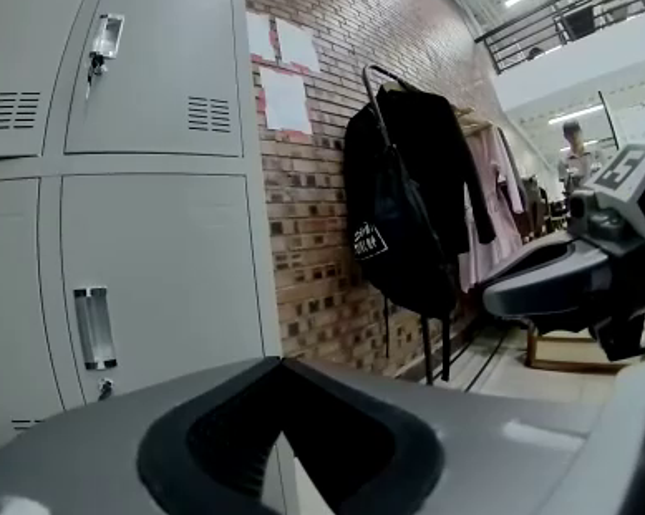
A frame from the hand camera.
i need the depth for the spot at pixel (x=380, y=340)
Approximately 113.6 cm.

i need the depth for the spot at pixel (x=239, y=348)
Approximately 34.2 cm.

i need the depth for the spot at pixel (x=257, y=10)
Approximately 79.4 cm.

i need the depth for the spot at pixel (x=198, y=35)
Approximately 30.5 cm.

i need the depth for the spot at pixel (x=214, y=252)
Approximately 32.6 cm.

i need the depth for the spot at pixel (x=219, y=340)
Approximately 32.5 cm.

